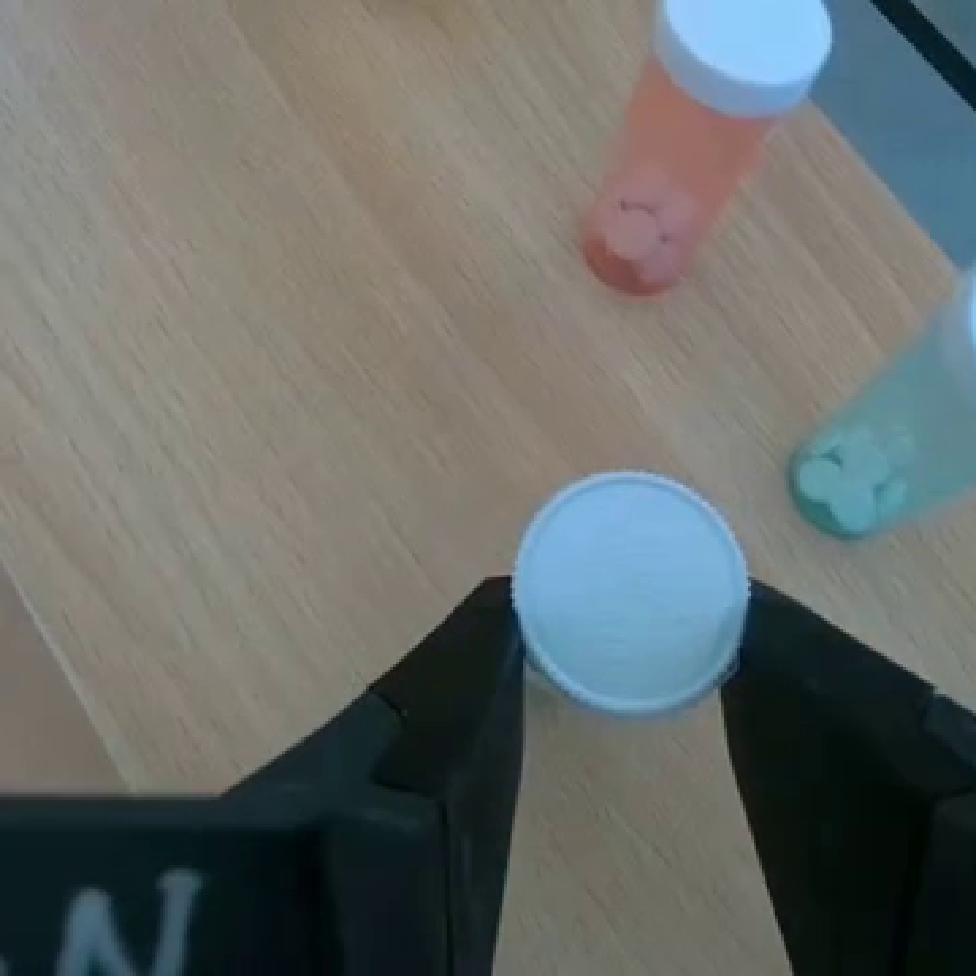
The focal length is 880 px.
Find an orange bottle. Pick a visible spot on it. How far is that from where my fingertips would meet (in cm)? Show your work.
Where the fingertips would meet: pixel (625, 633), depth ≈ 10.9 cm
Orange bottle: pixel (741, 50), depth ≈ 12.5 cm
Ahead = object depth − fingertip depth = 12.5 − 10.9 = 1.6 cm
Right of the fingertips ≈ 1.8 cm
Down from the fingertips ≈ -8.1 cm
Distance = √(ahead² + right² + down²) = √(1.6² + 1.8² + (-8.1)²) = 8.5 cm
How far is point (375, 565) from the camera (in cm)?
15.4
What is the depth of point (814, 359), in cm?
18.2
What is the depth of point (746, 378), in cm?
17.8
